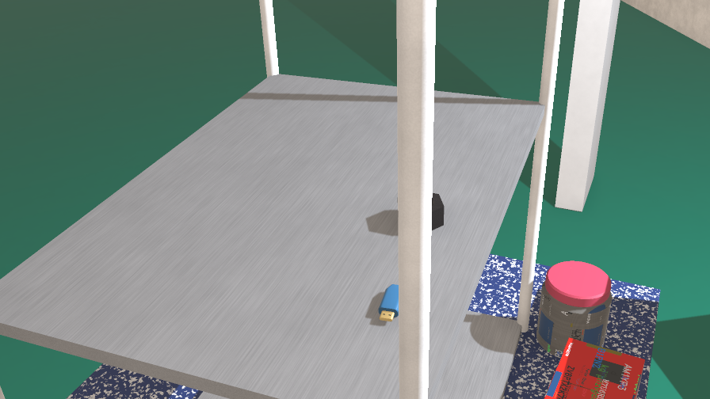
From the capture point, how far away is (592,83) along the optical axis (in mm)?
2265

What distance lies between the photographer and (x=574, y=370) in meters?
0.726

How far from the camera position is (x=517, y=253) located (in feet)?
7.529

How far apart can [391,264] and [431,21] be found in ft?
0.880

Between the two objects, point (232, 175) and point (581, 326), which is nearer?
point (232, 175)

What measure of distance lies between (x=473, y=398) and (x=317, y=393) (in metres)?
0.422

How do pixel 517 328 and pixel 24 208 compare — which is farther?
pixel 24 208

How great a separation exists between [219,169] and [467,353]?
0.384 meters

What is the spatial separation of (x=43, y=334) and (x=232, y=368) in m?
0.129

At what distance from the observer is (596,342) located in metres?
0.823

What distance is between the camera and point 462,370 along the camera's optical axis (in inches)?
32.16

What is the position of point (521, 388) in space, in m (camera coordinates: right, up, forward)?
(0.185, -0.211, 0.805)

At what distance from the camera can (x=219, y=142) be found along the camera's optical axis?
685 mm

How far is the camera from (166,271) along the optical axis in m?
0.505

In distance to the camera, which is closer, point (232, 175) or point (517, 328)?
point (232, 175)

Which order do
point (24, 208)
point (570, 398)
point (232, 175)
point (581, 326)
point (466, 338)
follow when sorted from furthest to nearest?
point (24, 208), point (466, 338), point (581, 326), point (570, 398), point (232, 175)

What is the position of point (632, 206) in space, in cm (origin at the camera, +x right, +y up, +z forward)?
(97.1, -2.4, 251.8)

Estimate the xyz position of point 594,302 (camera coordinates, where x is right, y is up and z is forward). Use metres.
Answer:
(0.264, -0.113, 0.793)

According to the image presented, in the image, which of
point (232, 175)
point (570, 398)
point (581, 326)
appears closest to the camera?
point (232, 175)

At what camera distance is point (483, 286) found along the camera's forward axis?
96.6 centimetres

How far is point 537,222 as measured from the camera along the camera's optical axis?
0.804 m

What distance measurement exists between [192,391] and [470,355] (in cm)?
32.2

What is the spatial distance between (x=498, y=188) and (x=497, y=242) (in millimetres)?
1803
